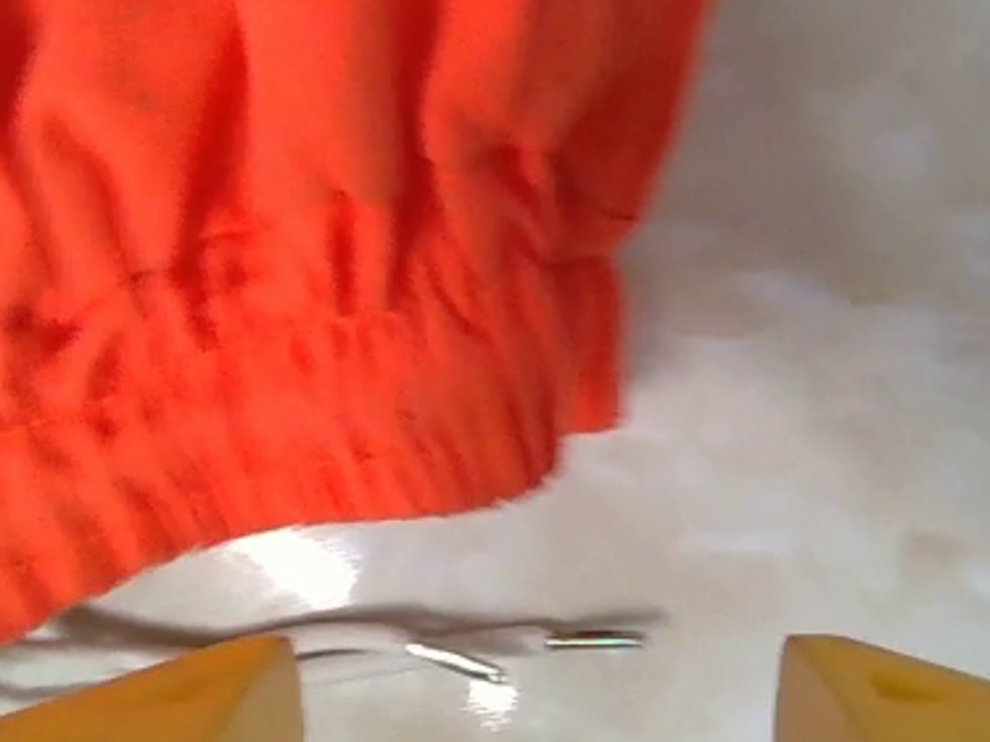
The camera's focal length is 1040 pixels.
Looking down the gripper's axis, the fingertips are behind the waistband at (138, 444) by 5.1 cm.
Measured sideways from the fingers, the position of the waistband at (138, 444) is 5.5 cm to the left.
